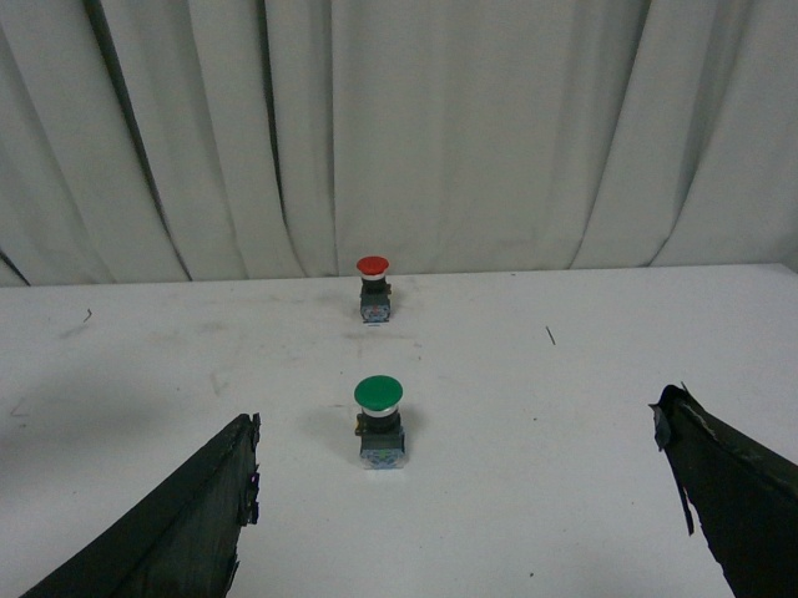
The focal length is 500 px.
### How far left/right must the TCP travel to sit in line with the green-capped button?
Centering the tool tip on the green-capped button calls for a sideways translation of 1.0 inches to the left.

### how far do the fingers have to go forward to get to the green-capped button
The forward offset of the green-capped button from the gripper's fingertips along the gripper's axis is 8.8 inches.

